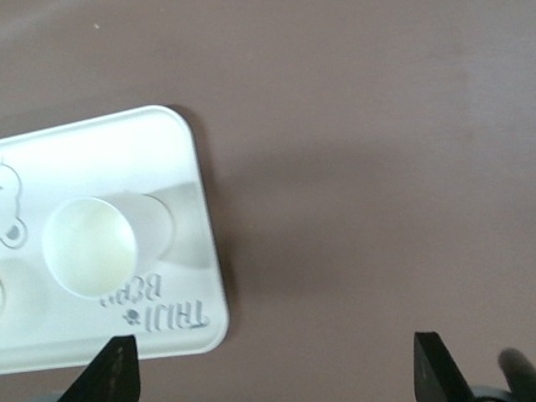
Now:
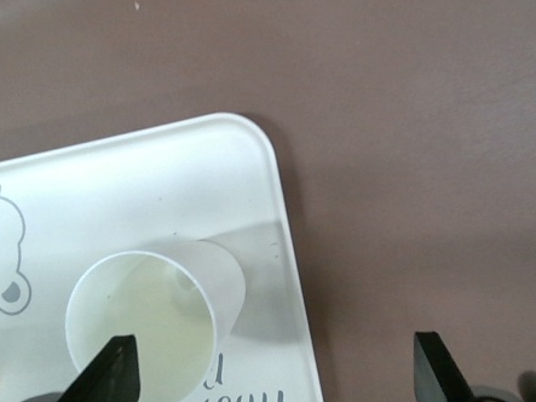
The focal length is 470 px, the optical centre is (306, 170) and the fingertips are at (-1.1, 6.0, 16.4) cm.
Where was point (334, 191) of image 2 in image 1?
[233, 161]
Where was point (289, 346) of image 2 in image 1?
[204, 270]
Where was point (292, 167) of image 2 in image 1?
[205, 143]
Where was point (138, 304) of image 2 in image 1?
[94, 237]
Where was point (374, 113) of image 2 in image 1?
[262, 105]
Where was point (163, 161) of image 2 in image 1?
[116, 139]
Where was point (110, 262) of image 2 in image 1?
[72, 205]
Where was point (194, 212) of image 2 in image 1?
[138, 175]
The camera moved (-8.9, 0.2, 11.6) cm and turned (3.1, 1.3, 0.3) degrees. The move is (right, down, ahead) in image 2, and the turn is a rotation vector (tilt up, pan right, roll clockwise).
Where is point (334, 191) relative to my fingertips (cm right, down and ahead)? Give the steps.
Match in image 1: (233, 161)
Lens distortion: small
Corrected for the turn = (233, 161) rotated by (-3.1, -1.3, -0.3) degrees = (222, 187)
Disparity in x = 222 - 334 = -112 px
Pixels from centre = 222 - 306 = -84 px
Depth = (focal length × move right - pixels from centre × move ahead) / disparity = (470 × (-8.9) - (-84) × 11.6) / (-112) = (-4183 - (-974.4)) / (-112) = -3208.6 / (-112) = 28.6 cm
Right of the camera = (x - centre x) × depth / focal length = (334 - 306) × 28.6 / 470 = 1.7 cm
Down from the camera = (y - centre y) × depth / focal length = (191 - 170) × 28.6 / 470 = 1.3 cm
Offset = (right, down, depth) - fingertips = (1.7, 1.3, 28.6) - (-1.1, 6.0, 16.4) = (2.8, -4.7, 12.2) cm
Would closing now pinch that exact spot? no
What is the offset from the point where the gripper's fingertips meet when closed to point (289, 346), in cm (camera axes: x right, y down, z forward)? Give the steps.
Match in image 1: (204, 270)
Lens distortion: small
Corrected for the turn = (204, 270) rotated by (-3.1, -1.3, -0.3) degrees = (192, 298)
Disparity in x = 192 - 289 = -97 px
Pixels from centre = 192 - 306 = -114 px
Depth = (focal length × move right - pixels from centre × move ahead) / disparity = (470 × (-8.9) - (-114) × 11.6) / (-97) = (-4183 - (-1322.4)) / (-97) = -2860.6 / (-97) = 29.5 cm
Right of the camera = (x - centre x) × depth / focal length = (289 - 306) × 29.5 / 470 = -1.1 cm
Down from the camera = (y - centre y) × depth / focal length = (346 - 170) × 29.5 / 470 = 11.0 cm
Offset = (right, down, depth) - fingertips = (-1.1, 11.0, 29.5) - (-1.1, 6.0, 16.4) = (0.0, 5.0, 13.1) cm
Would closing now pinch that exact spot? no
